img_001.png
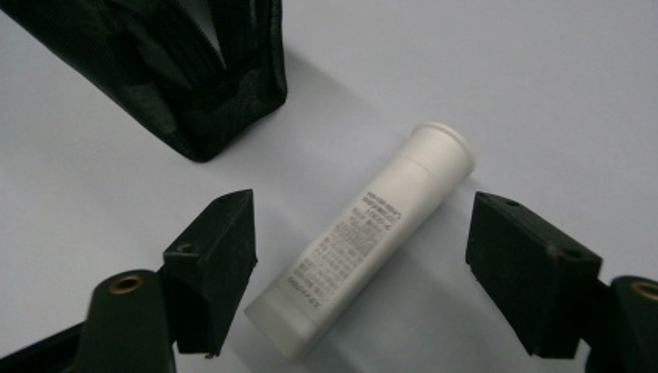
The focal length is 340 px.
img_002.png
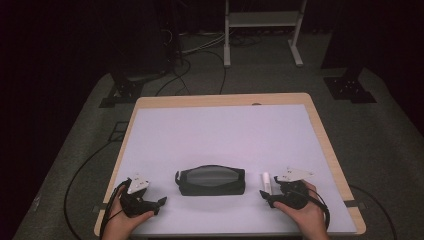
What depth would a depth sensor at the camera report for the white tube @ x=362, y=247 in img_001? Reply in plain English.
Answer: Roughly 0.100 meters from the viewpoint.
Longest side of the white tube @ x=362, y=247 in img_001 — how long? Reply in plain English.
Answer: I'd put the white tube @ x=362, y=247 in img_001 at 0.088 meters.
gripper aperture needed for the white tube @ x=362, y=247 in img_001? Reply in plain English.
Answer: It measures about 0.019 meters.
